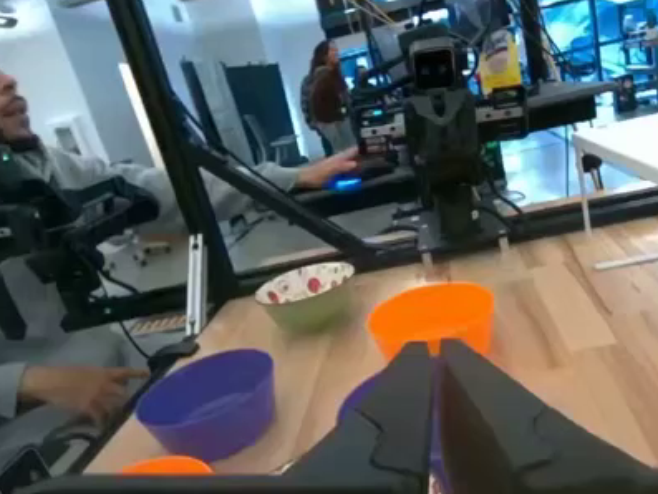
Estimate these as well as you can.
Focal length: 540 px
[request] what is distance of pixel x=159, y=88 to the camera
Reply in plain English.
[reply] The camera is 74.1 cm from pixel x=159, y=88.
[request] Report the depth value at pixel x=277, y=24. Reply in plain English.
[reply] It's about 436.3 cm away.
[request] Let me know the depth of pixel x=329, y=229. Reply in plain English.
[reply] The camera is 77.6 cm from pixel x=329, y=229.
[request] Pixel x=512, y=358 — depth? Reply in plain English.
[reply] About 45.0 cm from the camera.
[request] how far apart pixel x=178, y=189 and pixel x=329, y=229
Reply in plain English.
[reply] 21.3 cm
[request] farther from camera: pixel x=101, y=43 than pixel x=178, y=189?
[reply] yes
